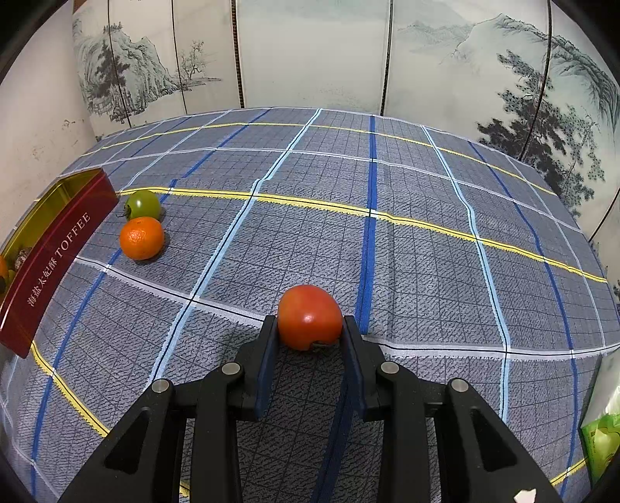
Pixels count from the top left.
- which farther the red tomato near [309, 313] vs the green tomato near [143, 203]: green tomato
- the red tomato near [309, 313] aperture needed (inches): 1.2
